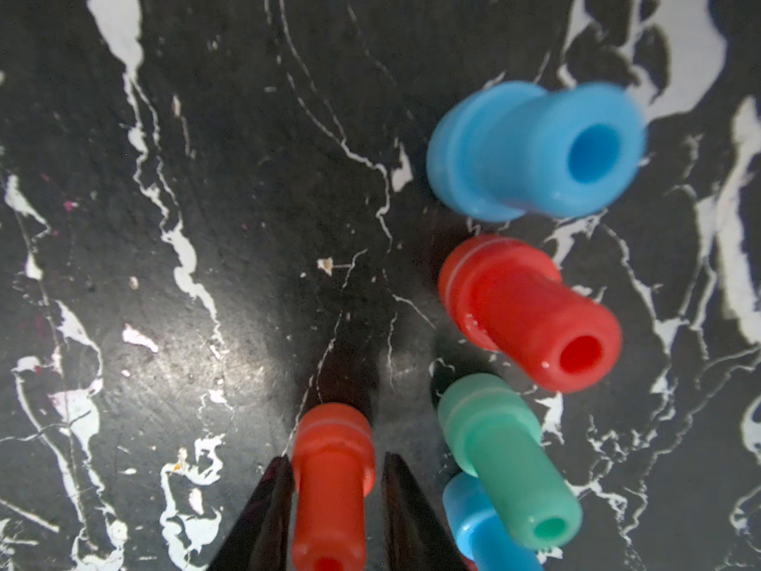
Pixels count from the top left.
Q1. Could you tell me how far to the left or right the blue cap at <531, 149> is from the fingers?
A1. right by 2.9 cm

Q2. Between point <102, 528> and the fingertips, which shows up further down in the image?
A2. point <102, 528>

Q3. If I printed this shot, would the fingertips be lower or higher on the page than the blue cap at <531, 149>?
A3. lower

